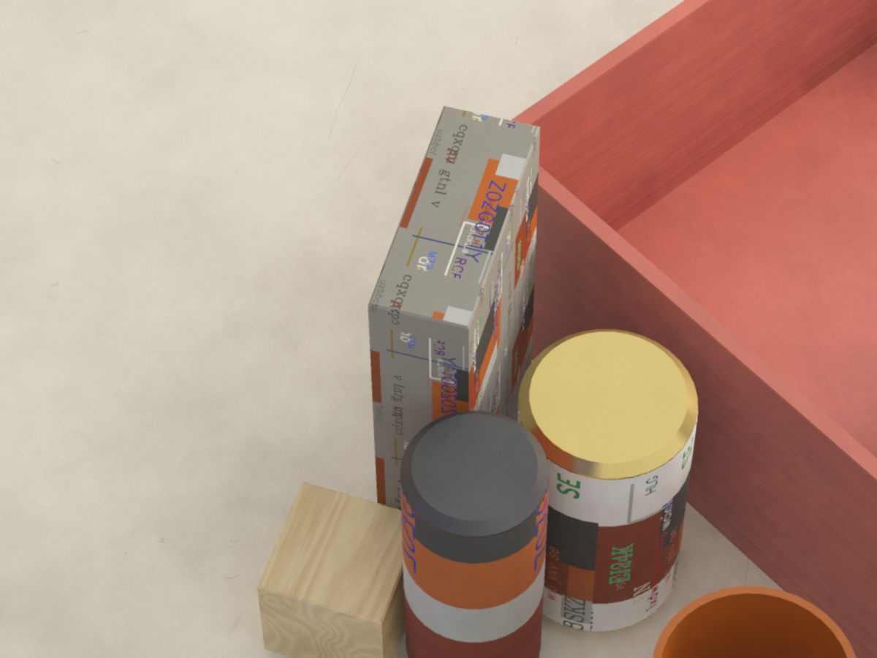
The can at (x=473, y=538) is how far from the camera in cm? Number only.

95.6

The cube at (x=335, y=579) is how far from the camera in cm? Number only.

103.8

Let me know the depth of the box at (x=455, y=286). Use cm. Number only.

95.5

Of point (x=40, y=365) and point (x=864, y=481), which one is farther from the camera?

point (x=40, y=365)

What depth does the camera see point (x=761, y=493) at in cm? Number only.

105.8

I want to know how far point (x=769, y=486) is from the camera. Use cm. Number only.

104.9

